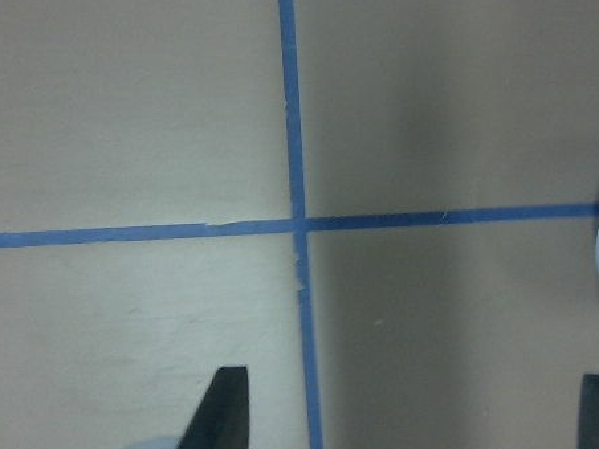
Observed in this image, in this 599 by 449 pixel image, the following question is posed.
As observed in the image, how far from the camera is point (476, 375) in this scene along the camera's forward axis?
1.456 ft

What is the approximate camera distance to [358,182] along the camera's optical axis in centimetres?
42.1

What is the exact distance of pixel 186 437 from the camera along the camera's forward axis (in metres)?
0.124

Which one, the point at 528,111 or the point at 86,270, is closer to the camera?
the point at 528,111

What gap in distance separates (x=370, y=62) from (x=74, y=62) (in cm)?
19.5

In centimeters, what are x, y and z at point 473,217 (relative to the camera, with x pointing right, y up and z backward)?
(12.2, 0.5, -42.2)

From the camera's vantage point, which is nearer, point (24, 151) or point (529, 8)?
point (529, 8)

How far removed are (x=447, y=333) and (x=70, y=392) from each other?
0.272 m

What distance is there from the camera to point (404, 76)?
1.331 ft

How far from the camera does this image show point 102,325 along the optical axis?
447mm

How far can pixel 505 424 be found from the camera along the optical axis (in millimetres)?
450

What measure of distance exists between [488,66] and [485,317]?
0.176 m

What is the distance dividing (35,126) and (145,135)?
0.239 feet

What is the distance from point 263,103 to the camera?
1.356 feet

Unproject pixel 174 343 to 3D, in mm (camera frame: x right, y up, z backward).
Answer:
(-88, -84, -448)

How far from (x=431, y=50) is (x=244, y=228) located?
0.576 feet

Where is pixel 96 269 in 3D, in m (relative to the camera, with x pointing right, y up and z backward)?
(-0.140, -0.031, -0.440)

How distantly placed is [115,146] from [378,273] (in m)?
0.199

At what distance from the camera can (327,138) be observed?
16.38 inches

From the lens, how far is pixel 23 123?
0.423 meters

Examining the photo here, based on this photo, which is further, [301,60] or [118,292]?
[118,292]
